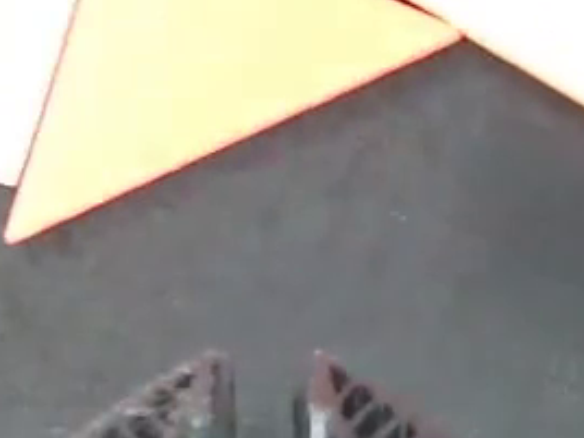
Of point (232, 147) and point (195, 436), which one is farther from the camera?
point (232, 147)

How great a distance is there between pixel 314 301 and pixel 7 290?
62 millimetres

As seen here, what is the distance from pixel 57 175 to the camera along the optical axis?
0.20 metres

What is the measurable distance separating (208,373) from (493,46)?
10.0 centimetres

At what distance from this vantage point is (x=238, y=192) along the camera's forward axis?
0.654ft

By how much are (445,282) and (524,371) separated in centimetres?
2.7

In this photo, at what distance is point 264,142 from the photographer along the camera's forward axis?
0.649 feet

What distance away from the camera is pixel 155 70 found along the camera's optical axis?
0.20 m

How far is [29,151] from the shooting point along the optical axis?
19.5cm

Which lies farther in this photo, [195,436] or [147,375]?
[147,375]

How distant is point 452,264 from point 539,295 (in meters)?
0.02

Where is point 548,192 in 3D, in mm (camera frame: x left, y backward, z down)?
(-53, -204, -5)

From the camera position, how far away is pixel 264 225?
0.659 ft

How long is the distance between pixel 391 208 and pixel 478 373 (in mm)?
41

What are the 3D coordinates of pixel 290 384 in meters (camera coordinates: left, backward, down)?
(0.000, -0.207, 0.035)

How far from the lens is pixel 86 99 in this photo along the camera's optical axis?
0.19 meters

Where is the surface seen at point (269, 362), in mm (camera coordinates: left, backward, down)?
(5, -206, 30)

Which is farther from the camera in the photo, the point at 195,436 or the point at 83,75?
the point at 83,75

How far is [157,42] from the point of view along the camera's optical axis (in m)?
0.19

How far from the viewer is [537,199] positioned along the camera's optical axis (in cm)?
20.4

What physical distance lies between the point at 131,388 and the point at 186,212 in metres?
0.04
